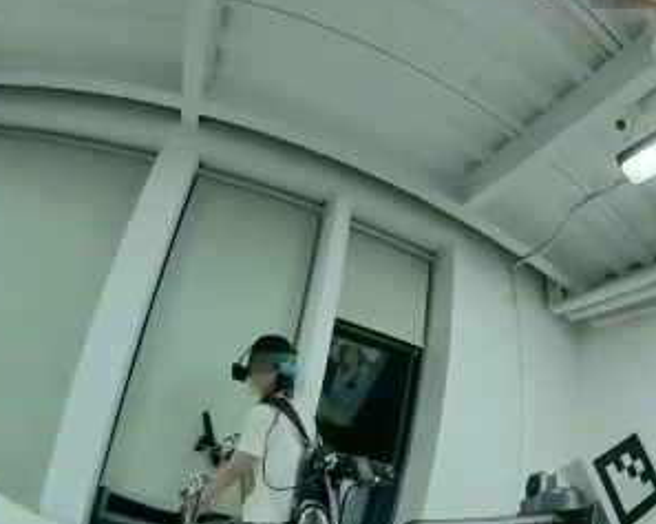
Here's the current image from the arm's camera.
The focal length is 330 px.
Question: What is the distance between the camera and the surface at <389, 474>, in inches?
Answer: 69.2 inches

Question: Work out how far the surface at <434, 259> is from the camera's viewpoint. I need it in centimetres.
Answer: 242.4 centimetres

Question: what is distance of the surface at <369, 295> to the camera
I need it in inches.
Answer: 83.0 inches

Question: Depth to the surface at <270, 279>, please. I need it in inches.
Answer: 73.3 inches

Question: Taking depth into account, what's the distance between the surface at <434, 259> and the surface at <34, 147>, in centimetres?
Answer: 267.5 centimetres

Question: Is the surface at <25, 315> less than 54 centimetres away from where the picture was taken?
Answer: no

